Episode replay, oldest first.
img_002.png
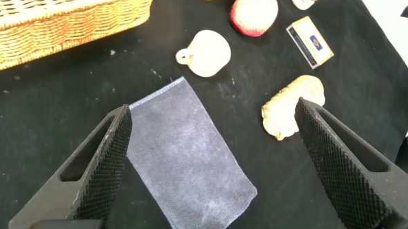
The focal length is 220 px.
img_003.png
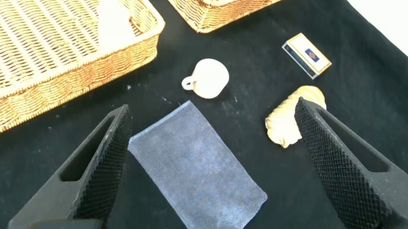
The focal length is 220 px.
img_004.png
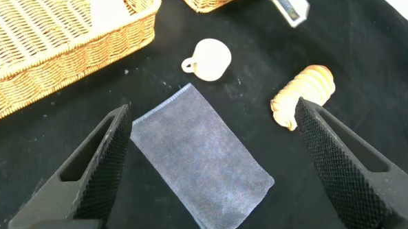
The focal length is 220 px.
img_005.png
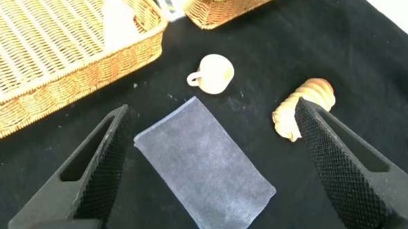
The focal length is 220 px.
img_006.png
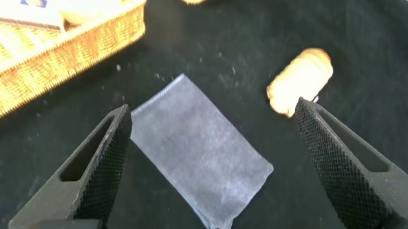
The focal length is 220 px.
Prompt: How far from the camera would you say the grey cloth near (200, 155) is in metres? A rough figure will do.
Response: approximately 0.27m

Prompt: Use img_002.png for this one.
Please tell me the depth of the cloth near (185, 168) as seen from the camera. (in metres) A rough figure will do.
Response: approximately 0.25m

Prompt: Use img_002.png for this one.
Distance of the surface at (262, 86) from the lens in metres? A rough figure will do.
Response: approximately 0.37m

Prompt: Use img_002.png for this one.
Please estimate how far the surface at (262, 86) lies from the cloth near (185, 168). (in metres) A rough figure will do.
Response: approximately 0.19m

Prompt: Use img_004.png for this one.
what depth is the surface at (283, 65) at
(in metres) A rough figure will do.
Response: approximately 0.41m

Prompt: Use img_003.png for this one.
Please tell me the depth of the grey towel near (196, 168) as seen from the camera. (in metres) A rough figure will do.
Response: approximately 0.30m

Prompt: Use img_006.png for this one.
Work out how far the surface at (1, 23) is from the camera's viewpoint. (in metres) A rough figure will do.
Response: approximately 0.27m

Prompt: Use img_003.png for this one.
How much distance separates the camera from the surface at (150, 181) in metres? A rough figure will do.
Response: approximately 0.28m

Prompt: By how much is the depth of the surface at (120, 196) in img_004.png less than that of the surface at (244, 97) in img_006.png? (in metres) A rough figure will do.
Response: 0.09m

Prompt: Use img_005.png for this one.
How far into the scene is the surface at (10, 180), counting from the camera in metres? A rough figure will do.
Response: approximately 0.24m

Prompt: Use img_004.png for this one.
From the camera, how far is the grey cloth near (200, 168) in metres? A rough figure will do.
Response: approximately 0.28m

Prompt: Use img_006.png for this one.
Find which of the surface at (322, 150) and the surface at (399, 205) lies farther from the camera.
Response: the surface at (322, 150)

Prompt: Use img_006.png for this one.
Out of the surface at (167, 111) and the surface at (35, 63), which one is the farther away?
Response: the surface at (167, 111)

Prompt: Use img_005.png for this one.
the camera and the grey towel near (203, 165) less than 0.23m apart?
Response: no

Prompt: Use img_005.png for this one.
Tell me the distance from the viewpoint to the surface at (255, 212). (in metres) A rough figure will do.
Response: approximately 0.28m

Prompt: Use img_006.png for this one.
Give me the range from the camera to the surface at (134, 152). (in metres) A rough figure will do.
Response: approximately 0.27m

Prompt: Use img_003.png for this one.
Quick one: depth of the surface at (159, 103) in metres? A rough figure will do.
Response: approximately 0.33m

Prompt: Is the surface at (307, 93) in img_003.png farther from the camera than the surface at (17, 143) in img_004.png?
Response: yes

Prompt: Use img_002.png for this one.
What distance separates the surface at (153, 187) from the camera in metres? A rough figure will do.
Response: approximately 0.24m

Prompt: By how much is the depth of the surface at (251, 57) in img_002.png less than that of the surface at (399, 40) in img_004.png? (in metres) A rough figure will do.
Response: 0.18m

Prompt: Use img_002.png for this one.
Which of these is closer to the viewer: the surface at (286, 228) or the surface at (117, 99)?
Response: the surface at (117, 99)

